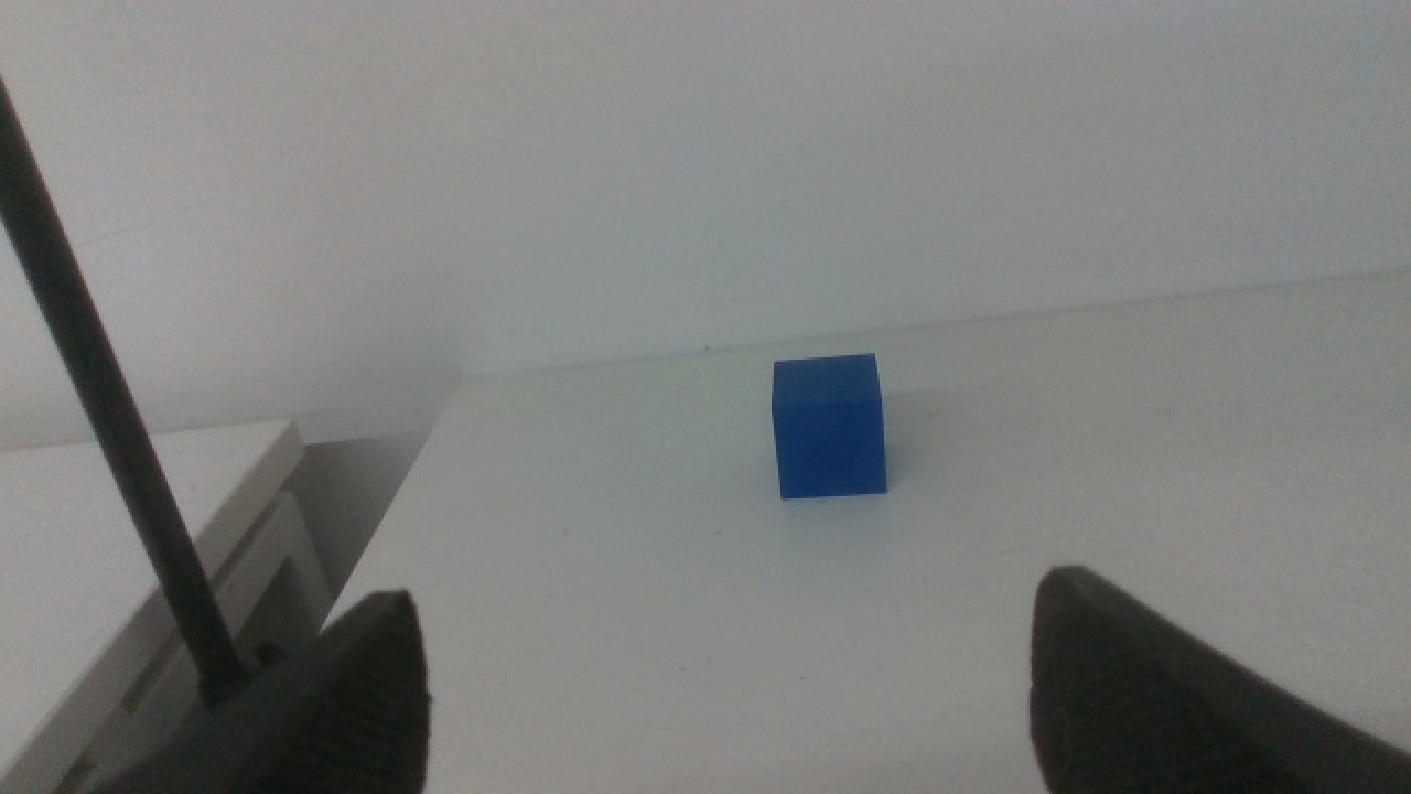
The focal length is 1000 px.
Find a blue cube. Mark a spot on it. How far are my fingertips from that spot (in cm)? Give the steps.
Where the fingertips would meet: pixel (747, 642), depth ≈ 11.9 cm
Blue cube: pixel (832, 426), depth ≈ 45.5 cm
Forward = object depth - fingertip depth = 45.5 - 11.9 = 33.6 cm
Right of the fingertips ≈ 4.9 cm
Down from the fingertips ≈ -1.7 cm
Distance = √(forward² + right² + down²) = √(33.6² + 4.9² + (-1.7)²) = 34.0 cm
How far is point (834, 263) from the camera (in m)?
0.632
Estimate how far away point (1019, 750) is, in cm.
32.6
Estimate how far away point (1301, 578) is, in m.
0.378
